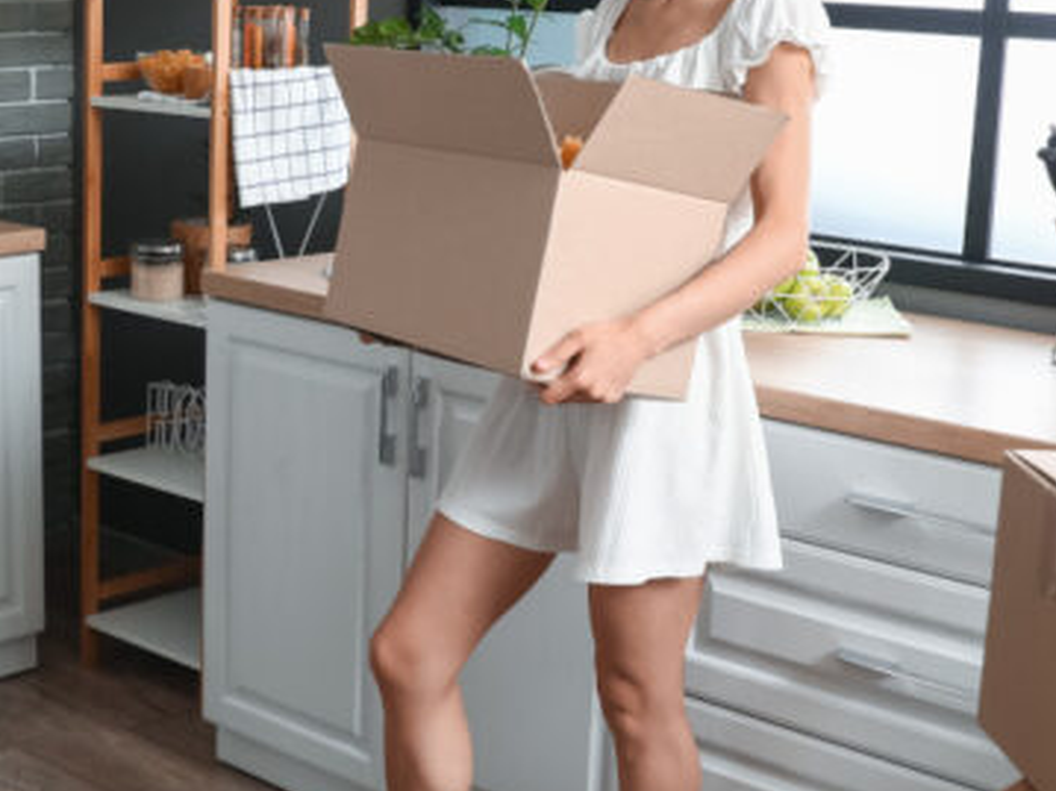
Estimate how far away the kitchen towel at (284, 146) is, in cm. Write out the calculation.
Endpoints: (291, 67), (291, 204)
Physical size: about 23.9 cm
Apparent size = 204 - 67 = 137 px
Focal length: about 2050 px
Distance = focal length * physical size / apparent size = 2050 * 23.9 / 137 = 357.6 cm
